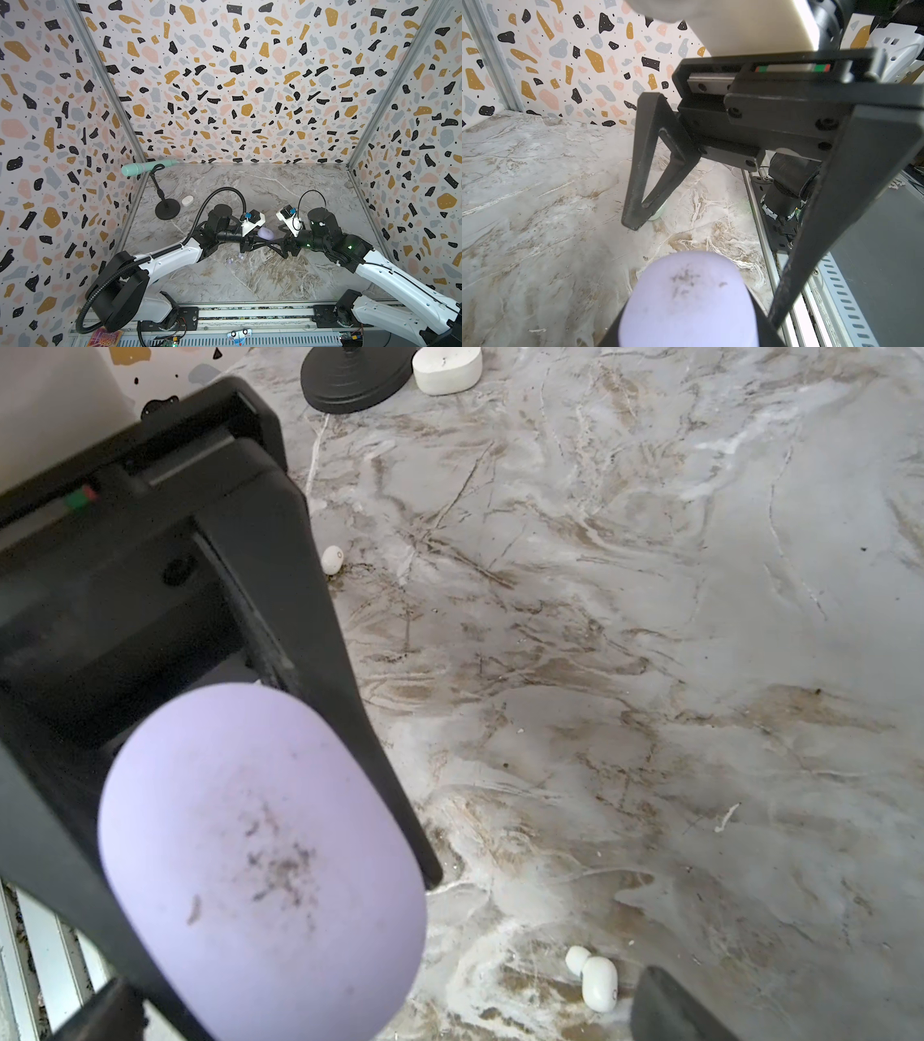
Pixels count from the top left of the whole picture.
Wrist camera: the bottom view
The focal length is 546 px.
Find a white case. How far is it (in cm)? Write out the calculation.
Pixel: (447, 369)
Edge pixels: (413, 372), (482, 362)
Apparent span = √((482 - 413)² + (372 - 362)²) = 70 px
Actual span ≈ 5.9 cm
Depth = focal length × actual span / apparent span = 546 × 5.9 / 70 = 46.0 cm
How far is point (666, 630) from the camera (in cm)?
33.0
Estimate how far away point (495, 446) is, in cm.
43.8
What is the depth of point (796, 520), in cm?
34.2
